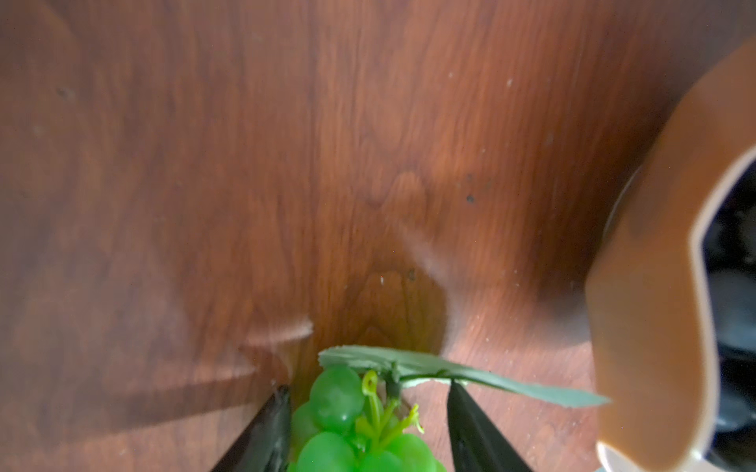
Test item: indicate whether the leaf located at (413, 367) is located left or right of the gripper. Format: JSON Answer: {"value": "right"}
